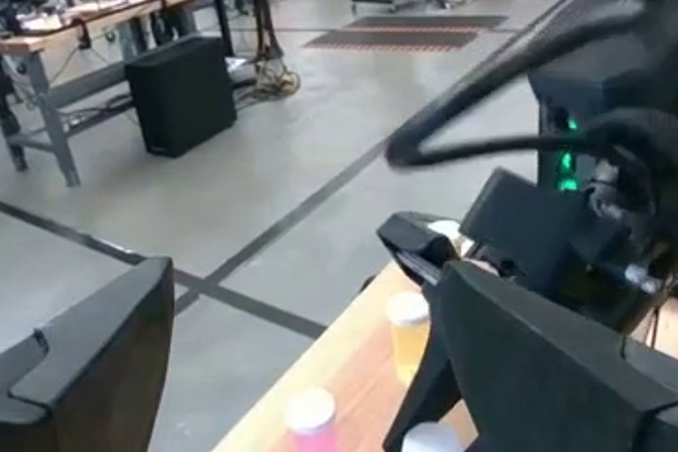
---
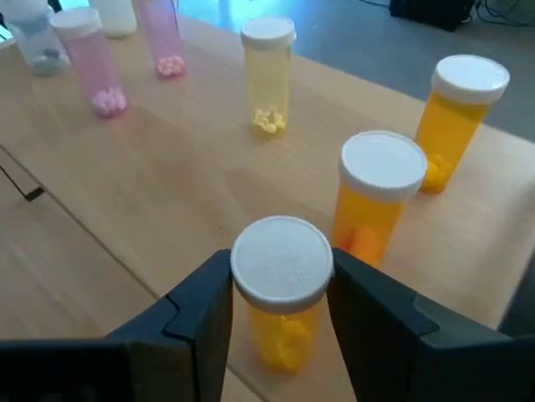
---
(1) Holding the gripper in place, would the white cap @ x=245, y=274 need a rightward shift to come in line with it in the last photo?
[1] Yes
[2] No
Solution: [1]
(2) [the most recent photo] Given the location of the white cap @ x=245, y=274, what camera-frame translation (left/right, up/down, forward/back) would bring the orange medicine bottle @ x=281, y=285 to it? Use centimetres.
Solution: 0.8 cm left; 0.2 cm up; 0.3 cm forward
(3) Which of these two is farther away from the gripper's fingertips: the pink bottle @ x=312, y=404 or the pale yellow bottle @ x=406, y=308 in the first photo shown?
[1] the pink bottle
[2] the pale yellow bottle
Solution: [2]
